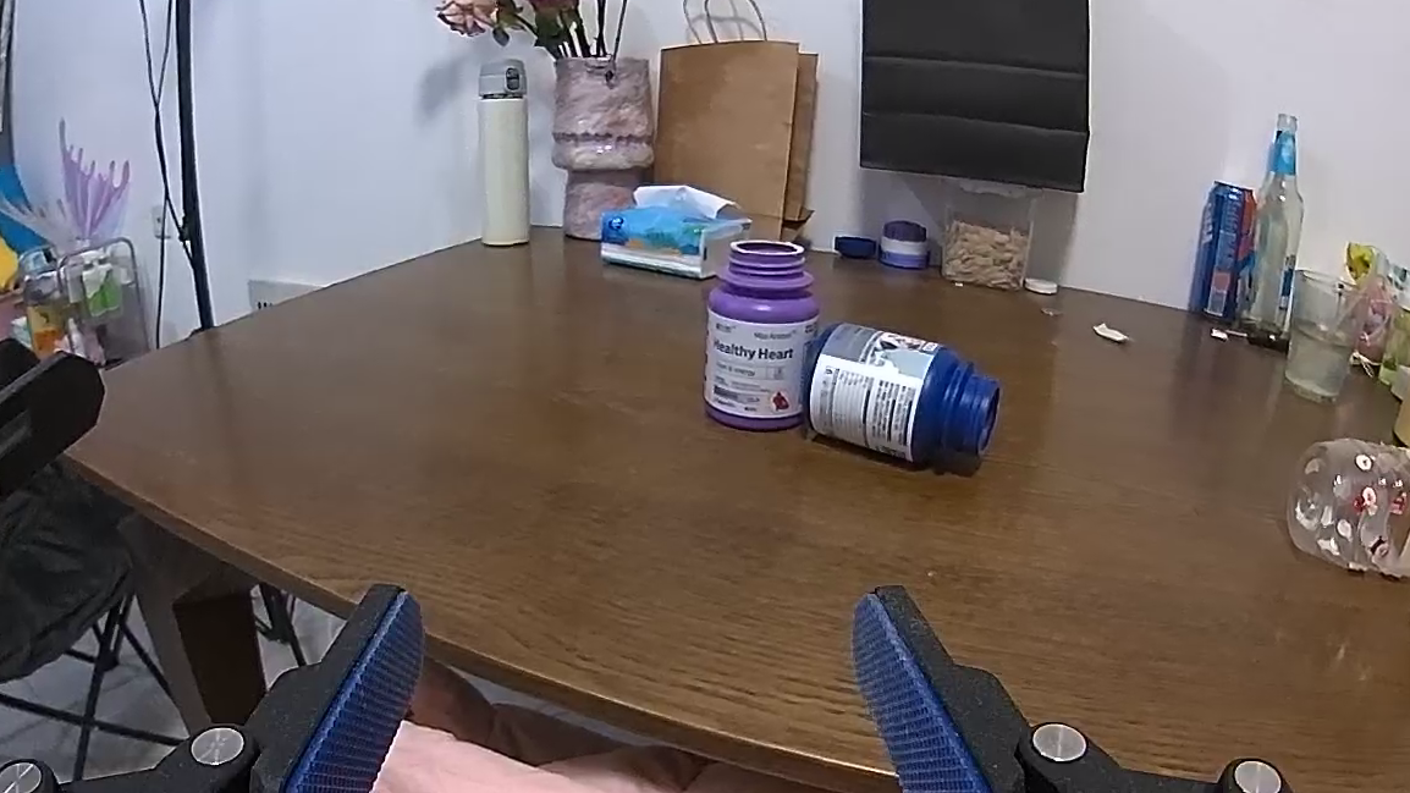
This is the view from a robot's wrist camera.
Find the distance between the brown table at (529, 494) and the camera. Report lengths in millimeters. 357 millimeters
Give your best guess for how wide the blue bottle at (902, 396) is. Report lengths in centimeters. 6.5 centimeters
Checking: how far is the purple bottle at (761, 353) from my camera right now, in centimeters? 40.7 centimeters
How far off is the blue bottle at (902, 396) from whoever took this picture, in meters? 0.360 meters
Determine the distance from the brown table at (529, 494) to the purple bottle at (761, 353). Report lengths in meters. 0.148 meters
